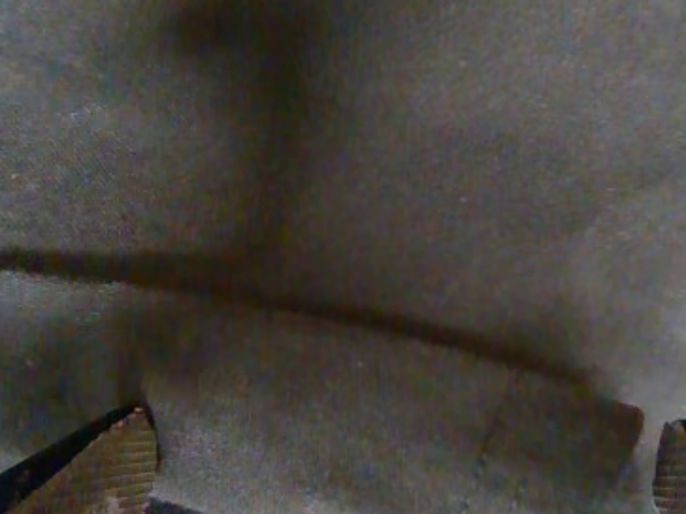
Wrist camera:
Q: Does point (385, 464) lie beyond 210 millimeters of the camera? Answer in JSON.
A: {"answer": false}
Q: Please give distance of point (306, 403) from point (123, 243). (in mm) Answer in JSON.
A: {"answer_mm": 44}
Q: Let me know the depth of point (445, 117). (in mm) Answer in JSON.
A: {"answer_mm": 107}
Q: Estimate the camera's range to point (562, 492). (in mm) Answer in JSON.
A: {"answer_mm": 101}
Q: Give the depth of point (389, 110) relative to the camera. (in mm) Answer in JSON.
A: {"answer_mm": 107}
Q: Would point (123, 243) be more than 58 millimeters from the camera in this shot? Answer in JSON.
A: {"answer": true}
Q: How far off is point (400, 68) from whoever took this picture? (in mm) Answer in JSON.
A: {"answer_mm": 105}
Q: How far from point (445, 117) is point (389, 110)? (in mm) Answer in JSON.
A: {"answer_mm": 10}
